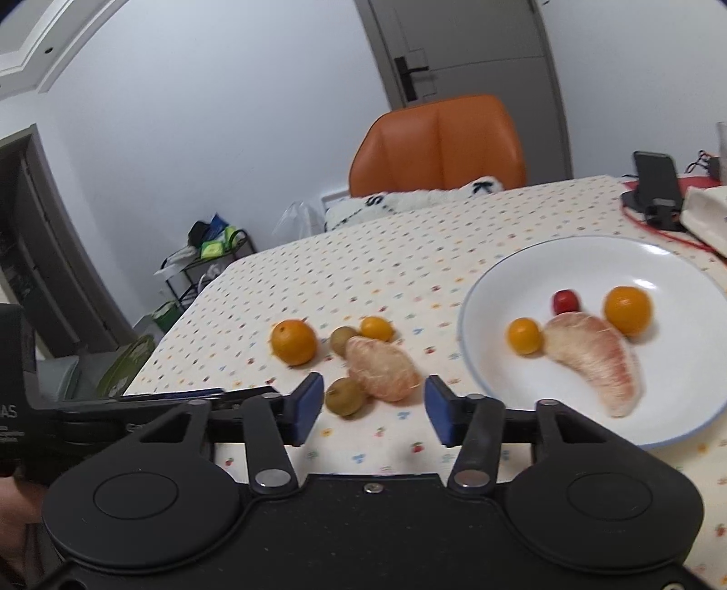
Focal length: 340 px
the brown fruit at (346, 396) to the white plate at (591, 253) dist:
23.3 centimetres
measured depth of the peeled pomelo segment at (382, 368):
22.6 centimetres
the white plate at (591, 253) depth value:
24.8 centimetres
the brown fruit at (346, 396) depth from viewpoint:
22.2 centimetres
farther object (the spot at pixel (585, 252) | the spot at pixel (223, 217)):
the spot at pixel (223, 217)
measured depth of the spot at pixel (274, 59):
137.1 centimetres
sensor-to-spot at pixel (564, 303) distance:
21.9 centimetres
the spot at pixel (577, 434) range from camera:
7.1 centimetres
